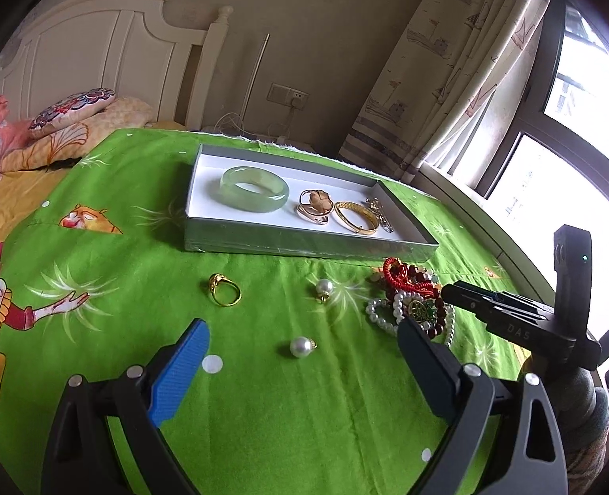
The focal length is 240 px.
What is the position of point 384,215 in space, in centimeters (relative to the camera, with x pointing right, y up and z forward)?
(12.3, 5.0, 35.7)

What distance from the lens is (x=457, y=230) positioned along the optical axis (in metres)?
0.486

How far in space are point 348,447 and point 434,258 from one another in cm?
28.6

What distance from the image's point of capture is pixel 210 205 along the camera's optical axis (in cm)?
22.8

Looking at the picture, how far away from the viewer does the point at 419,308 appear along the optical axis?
0.643ft

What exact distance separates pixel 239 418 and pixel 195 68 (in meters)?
1.111

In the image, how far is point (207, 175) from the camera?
269 mm

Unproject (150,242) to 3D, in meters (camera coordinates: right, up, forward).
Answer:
(-0.123, 0.004, 0.167)

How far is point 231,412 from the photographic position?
10.4cm

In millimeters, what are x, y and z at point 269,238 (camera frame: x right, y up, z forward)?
(-28, 7, 192)

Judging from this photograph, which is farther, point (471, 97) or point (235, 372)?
point (471, 97)

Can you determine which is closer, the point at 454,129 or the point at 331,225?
the point at 331,225

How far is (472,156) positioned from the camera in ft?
2.483

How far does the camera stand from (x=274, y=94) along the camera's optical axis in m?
0.924

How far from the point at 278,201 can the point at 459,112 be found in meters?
0.659

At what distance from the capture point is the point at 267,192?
0.930 feet

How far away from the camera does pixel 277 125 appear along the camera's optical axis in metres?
1.029

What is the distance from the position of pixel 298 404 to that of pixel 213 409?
0.049 metres

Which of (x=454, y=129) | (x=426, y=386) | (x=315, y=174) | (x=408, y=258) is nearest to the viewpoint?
(x=426, y=386)

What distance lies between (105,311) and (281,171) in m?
0.281

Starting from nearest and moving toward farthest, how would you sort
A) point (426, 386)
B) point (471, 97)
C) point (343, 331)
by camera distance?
1. point (426, 386)
2. point (343, 331)
3. point (471, 97)

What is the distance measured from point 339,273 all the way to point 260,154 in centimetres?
19.8

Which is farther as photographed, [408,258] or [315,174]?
[315,174]
